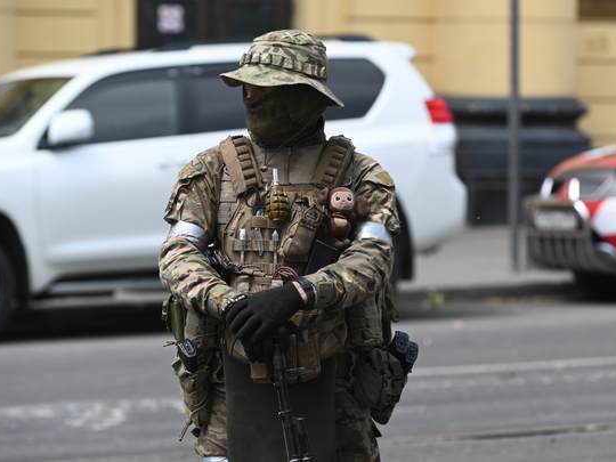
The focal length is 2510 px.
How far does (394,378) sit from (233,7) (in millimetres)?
24289

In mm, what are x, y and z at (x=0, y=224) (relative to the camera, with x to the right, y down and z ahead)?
(-2001, -45, 16343)

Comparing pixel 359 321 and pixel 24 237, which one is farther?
pixel 24 237

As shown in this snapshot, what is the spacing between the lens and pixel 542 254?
20409mm

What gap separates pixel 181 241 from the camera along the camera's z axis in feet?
19.6

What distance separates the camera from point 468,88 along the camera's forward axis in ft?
98.0

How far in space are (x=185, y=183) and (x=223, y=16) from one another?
79.7 feet

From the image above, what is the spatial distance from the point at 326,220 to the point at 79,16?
22.8 m

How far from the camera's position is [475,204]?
29.8 m

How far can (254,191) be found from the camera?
610 centimetres

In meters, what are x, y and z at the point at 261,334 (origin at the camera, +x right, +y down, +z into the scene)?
(-0.10, 0.23, 5.46)

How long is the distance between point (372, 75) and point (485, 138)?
12.1 m

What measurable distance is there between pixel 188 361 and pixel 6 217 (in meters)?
10.3

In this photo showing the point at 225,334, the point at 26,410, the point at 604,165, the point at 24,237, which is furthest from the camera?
the point at 604,165

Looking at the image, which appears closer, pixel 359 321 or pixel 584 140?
pixel 359 321

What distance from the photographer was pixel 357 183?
6191 millimetres

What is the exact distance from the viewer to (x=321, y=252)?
5.95 meters

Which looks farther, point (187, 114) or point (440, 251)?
point (440, 251)

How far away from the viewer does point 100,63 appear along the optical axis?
16.9 metres

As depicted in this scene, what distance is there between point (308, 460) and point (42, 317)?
13.4 m

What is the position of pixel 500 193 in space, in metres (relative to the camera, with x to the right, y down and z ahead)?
(2.29, -0.45, 29.81)

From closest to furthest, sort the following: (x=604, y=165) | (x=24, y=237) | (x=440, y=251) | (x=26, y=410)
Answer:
1. (x=26, y=410)
2. (x=24, y=237)
3. (x=604, y=165)
4. (x=440, y=251)

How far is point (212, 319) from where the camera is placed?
607 centimetres
